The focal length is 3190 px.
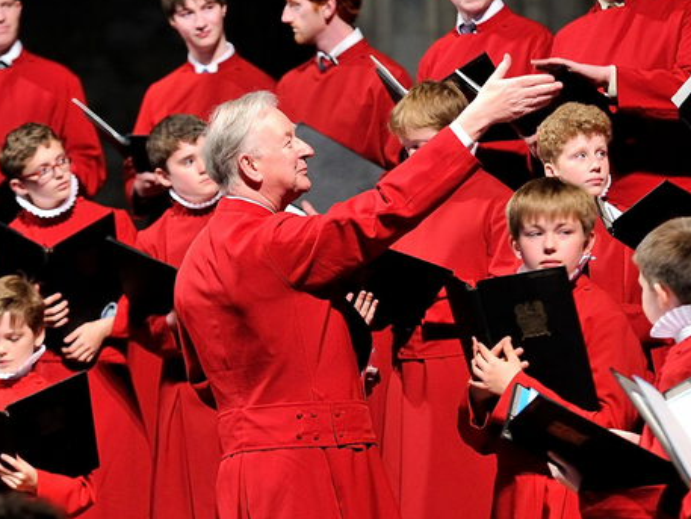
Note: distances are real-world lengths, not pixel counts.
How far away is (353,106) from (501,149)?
1178 millimetres

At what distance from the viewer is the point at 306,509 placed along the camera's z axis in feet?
23.4

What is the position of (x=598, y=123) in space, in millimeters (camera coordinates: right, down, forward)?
(739, -399, 9344)

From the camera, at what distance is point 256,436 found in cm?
729

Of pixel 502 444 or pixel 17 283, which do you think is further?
pixel 17 283

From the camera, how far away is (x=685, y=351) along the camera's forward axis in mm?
7046

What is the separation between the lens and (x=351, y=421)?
7.30 metres

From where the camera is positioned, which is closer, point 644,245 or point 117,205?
point 644,245

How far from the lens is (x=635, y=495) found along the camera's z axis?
6795 millimetres

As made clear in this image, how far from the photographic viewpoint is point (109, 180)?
2214 centimetres

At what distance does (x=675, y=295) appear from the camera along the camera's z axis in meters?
7.08

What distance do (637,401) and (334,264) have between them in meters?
0.94

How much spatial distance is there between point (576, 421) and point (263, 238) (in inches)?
37.0

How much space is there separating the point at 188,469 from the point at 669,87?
2.02m

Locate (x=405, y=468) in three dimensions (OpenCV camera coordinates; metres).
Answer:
(0.18, 0.63, 9.70)

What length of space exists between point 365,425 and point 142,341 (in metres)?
3.02

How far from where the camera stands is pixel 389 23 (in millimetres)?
15796

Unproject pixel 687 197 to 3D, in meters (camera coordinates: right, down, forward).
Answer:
(0.85, -0.15, 7.95)

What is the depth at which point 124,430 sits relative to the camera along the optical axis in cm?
1066

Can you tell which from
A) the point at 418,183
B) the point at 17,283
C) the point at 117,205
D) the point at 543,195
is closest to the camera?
the point at 418,183

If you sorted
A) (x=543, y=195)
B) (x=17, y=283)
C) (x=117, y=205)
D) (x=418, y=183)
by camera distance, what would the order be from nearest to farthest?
(x=418, y=183), (x=543, y=195), (x=17, y=283), (x=117, y=205)

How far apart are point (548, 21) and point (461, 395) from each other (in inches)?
203
